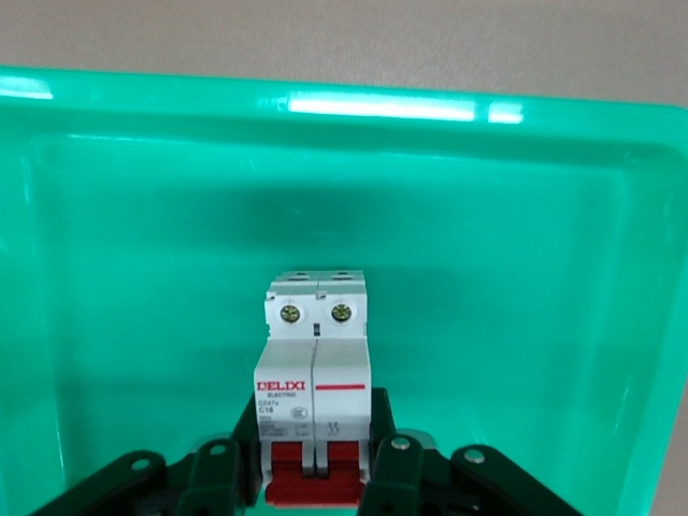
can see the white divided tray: No
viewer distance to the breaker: 12.6cm
